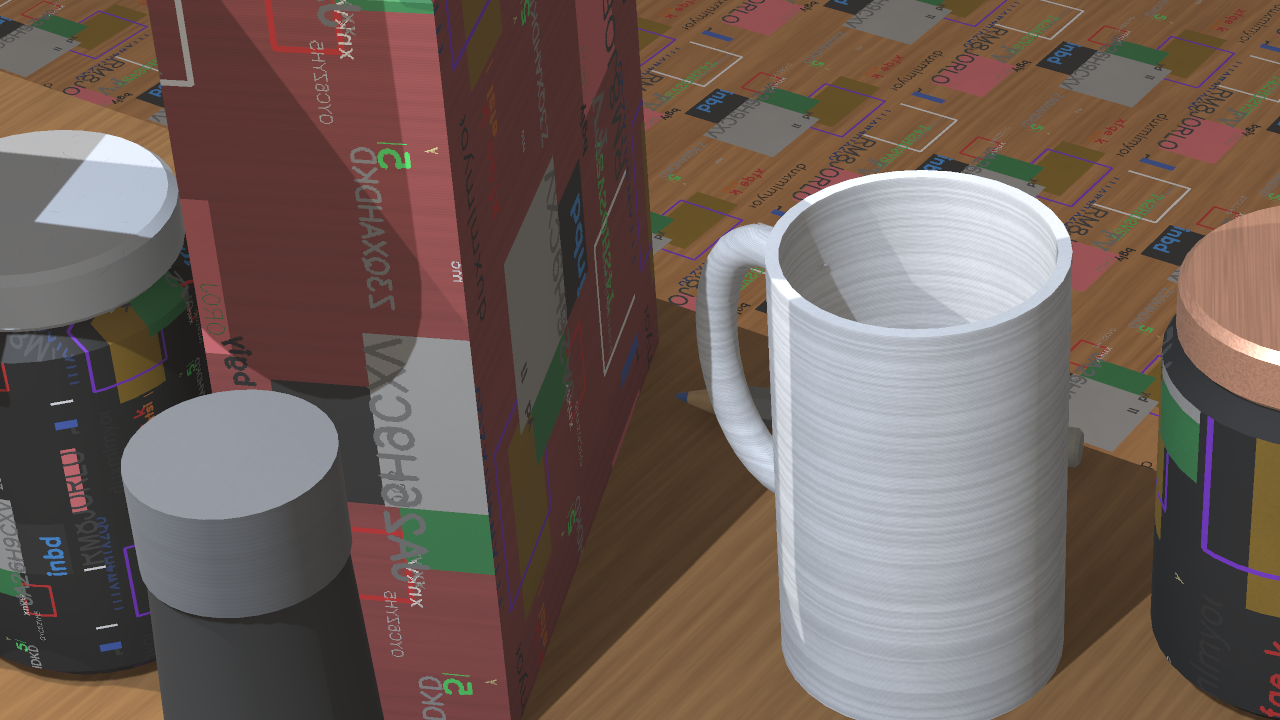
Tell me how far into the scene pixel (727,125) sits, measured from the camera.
Pixel (727,125) sits about 2198 mm away.

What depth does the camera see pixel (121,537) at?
Roughly 732 mm from the viewpoint.

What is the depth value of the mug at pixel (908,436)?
Close to 678 mm.

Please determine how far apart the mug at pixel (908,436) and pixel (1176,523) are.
I get 72 mm.

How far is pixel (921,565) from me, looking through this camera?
It's about 698 mm away.

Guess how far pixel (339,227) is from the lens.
Around 656 mm.

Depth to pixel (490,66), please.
About 666 mm from the camera.

